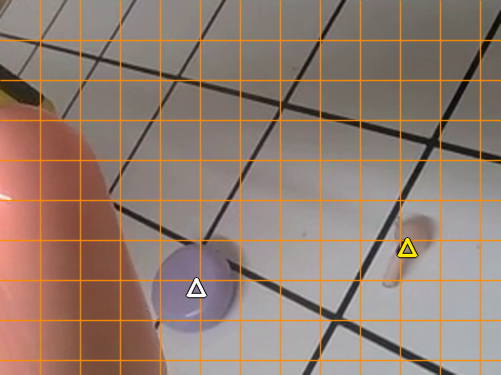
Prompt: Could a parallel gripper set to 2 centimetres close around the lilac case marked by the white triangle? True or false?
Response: False

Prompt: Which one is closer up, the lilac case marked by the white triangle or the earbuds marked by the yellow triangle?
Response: The earbuds

